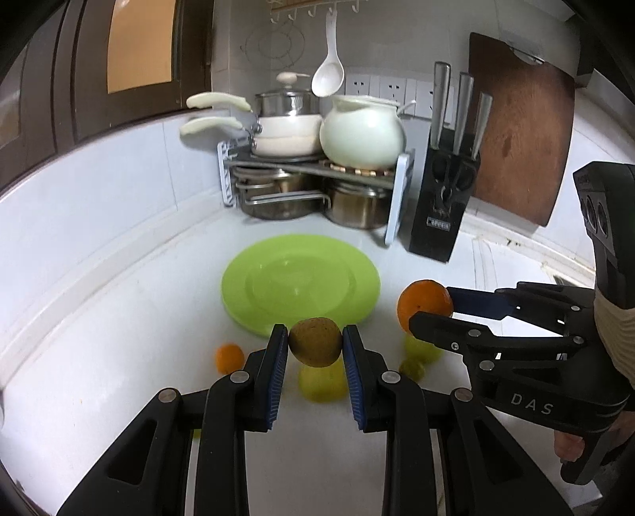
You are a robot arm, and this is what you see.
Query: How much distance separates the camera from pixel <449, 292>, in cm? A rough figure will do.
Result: I'd estimate 16 cm.
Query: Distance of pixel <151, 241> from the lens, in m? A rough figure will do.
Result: Close to 0.41 m.
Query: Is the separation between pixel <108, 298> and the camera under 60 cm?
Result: yes
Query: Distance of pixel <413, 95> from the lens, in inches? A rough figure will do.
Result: That's 16 in.
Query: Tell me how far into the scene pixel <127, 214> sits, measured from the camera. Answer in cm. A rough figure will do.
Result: It's about 35 cm away.
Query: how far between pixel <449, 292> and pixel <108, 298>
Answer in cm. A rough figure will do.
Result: 47 cm
